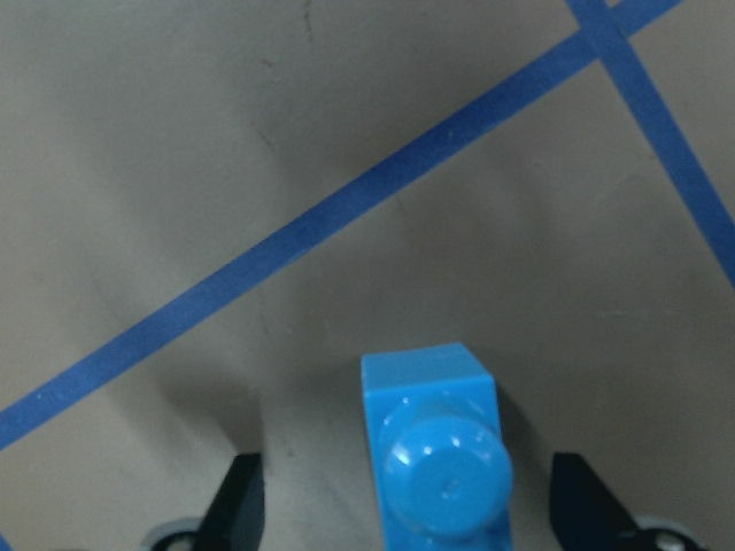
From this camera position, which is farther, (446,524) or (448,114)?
(448,114)

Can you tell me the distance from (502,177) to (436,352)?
0.181ft

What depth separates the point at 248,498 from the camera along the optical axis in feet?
0.43

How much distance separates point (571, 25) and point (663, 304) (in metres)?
0.09

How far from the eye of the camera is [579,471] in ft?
0.45

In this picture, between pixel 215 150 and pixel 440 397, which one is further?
pixel 215 150

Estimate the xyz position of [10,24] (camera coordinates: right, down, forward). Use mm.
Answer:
(-103, -72, 151)

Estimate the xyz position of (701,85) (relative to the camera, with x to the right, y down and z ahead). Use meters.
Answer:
(0.097, -0.056, 0.156)

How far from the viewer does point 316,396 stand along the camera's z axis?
0.16m

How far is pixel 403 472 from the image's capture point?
10.9cm

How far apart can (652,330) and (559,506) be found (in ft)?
0.20

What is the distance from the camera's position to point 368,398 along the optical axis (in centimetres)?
12.5

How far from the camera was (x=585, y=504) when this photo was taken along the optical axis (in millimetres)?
125

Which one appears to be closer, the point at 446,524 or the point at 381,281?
the point at 446,524

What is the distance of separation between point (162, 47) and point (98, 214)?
52mm

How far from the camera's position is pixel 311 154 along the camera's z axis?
0.16m

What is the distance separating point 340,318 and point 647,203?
9.8cm

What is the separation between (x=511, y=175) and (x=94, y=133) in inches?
4.81

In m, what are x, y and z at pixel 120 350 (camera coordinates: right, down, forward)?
(-0.075, 0.022, 0.160)

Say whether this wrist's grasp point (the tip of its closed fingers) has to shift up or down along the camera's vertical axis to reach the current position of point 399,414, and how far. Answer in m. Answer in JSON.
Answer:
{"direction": "up", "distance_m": 0.026}

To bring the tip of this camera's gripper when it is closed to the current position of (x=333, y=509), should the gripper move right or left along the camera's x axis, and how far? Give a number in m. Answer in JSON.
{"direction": "left", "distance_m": 0.024}

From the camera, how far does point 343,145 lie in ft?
0.51

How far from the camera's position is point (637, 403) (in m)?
0.16

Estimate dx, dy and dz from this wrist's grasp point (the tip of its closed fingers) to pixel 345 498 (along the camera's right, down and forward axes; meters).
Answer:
(-0.020, 0.011, 0.005)

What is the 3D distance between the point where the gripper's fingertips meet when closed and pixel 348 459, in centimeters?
2.0
